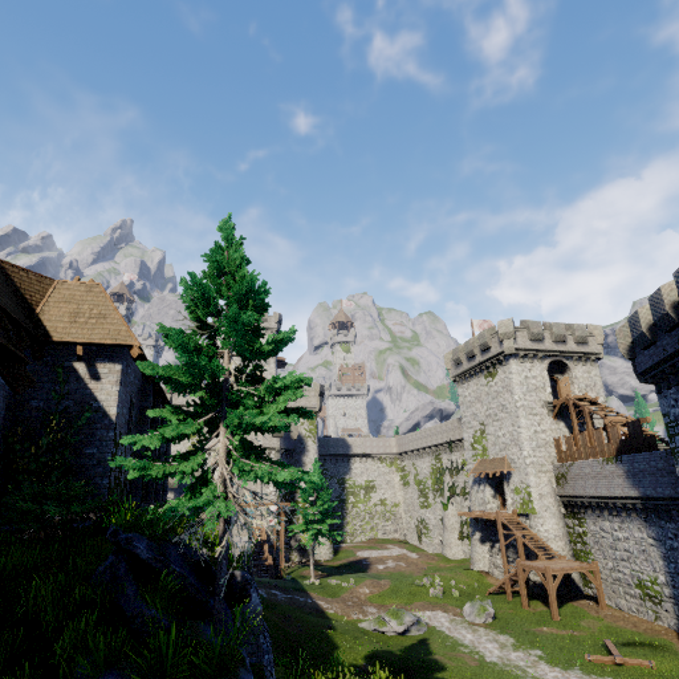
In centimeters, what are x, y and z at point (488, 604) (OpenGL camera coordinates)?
(1030, -1843, -2867)

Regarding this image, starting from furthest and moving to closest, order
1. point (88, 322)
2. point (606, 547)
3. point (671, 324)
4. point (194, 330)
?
point (606, 547)
point (671, 324)
point (88, 322)
point (194, 330)

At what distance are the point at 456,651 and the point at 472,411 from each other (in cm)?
2487

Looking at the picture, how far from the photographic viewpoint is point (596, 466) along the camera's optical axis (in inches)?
1204

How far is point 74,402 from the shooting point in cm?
1378

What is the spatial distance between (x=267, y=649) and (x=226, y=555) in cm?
299

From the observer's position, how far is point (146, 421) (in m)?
17.6

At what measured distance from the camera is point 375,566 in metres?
47.2

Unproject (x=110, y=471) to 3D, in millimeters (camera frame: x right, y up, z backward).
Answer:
(-7478, -4343, -13438)

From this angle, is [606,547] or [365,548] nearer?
[606,547]

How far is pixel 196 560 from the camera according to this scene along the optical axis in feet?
28.9

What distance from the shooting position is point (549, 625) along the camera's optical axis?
26524 mm

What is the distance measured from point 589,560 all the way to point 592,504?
486 cm

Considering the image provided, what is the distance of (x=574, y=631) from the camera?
83.7 feet

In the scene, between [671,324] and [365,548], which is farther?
[365,548]

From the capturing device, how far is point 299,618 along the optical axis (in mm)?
25342

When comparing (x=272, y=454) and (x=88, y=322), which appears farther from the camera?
(x=272, y=454)

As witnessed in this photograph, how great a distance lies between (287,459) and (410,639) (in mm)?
32149

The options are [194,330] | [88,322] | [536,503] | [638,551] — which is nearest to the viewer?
[194,330]

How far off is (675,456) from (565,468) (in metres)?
14.5

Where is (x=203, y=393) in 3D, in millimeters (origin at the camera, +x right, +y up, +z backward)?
(-3745, -1512, -11480)

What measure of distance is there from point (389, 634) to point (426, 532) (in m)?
35.1

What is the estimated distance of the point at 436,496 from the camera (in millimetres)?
56479
